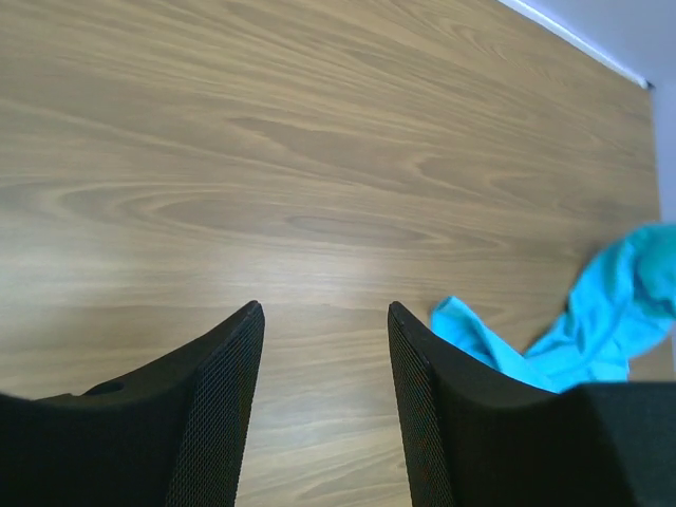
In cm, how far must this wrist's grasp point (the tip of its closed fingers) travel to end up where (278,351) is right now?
18.2

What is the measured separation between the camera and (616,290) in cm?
50.9

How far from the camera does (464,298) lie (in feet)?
1.409

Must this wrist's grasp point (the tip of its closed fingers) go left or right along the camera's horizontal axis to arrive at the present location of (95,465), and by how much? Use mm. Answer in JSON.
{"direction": "left", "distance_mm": 25}

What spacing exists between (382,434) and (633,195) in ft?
1.899

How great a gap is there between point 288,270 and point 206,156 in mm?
105

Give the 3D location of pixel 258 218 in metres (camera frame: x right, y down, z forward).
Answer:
(-0.063, -0.031, 0.318)

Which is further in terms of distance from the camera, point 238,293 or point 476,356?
point 476,356

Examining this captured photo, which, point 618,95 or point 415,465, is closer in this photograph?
point 415,465

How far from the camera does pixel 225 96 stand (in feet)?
1.028

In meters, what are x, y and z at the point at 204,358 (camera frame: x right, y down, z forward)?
(-0.030, 0.022, 0.091)

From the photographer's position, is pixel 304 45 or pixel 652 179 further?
pixel 652 179

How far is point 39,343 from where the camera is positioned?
24.0 centimetres

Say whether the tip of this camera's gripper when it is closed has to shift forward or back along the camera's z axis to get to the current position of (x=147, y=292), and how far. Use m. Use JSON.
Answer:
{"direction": "forward", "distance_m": 0.124}

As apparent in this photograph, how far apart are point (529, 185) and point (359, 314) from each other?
29.7 cm

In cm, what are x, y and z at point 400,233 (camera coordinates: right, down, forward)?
(5.7, -2.3, 39.2)

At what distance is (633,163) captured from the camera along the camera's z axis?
0.664m

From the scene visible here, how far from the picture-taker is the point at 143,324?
270 millimetres

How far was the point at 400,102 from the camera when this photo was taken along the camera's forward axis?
408mm

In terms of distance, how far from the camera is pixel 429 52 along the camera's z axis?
0.436 meters

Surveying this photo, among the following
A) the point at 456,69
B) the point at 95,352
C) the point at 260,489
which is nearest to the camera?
the point at 95,352

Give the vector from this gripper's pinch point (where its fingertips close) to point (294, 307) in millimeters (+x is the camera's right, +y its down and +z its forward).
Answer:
(-31, 20, 179)

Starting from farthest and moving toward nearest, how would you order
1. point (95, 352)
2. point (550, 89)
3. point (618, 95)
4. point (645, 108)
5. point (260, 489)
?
point (645, 108) → point (618, 95) → point (550, 89) → point (260, 489) → point (95, 352)

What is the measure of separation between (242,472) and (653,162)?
2.632 feet

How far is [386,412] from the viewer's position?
0.365 m

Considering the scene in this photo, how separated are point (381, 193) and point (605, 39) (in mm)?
511

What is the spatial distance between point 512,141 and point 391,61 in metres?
0.190
